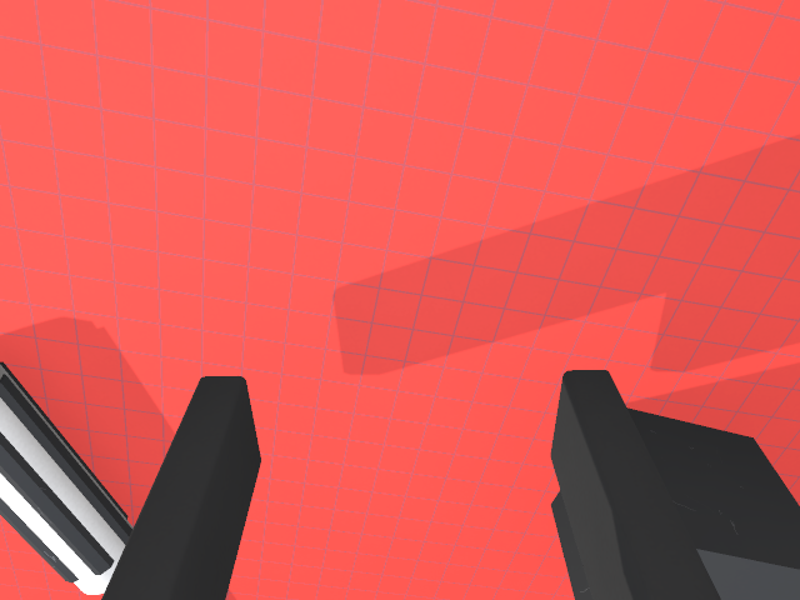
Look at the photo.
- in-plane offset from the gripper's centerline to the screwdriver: Left 80 millimeters, then down 26 millimeters.
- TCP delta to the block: Right 63 millimeters, then down 17 millimeters, then back 10 millimeters.
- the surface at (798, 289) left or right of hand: Right.
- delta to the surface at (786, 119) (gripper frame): Right 67 millimeters, then up 56 millimeters, then forward 15 millimeters.
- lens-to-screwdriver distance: 137 millimeters.
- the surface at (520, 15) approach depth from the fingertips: 15 millimeters.
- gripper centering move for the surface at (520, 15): Right 19 millimeters, then up 72 millimeters.
